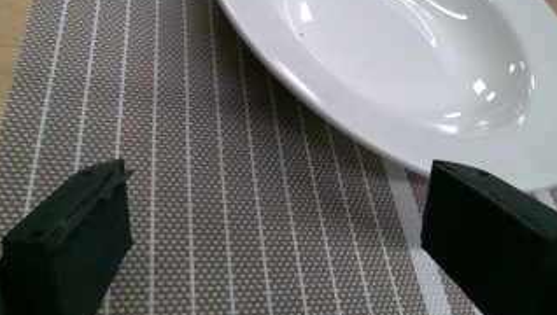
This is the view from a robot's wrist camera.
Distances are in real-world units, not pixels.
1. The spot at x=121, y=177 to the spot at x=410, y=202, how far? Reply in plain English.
Close to 5.0 inches.
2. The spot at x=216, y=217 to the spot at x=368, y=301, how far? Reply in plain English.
Close to 2.5 inches.
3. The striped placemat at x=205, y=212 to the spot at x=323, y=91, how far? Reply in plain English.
Close to 2.3 inches.
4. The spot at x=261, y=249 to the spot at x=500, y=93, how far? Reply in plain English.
Close to 6.0 inches.
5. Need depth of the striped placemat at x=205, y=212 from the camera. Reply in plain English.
I'd estimate 5.2 inches.
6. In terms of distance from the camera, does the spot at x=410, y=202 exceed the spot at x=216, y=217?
Yep.
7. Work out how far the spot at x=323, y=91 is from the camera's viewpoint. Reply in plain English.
Approximately 5.2 inches.
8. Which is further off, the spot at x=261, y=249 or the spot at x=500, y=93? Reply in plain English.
The spot at x=500, y=93 is the more distant one.
